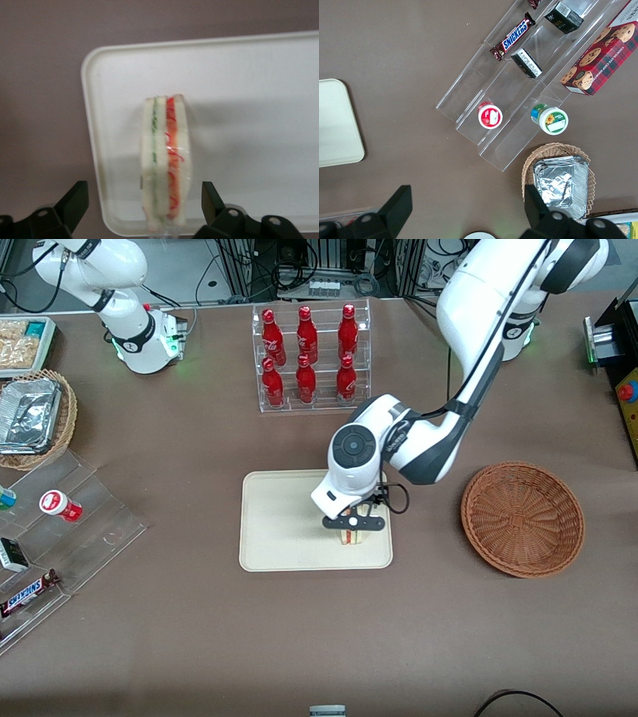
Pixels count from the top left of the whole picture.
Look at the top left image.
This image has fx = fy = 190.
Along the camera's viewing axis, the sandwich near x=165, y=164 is 17.5 centimetres out.
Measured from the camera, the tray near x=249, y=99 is 24.4 centimetres away.
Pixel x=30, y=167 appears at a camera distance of 28.1 centimetres.
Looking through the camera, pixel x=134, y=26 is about 23.4 centimetres away.
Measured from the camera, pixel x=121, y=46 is 23.5 centimetres away.
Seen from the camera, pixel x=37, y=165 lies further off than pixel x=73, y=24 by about 4.3 centimetres.
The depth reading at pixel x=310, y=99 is 24.1 centimetres.
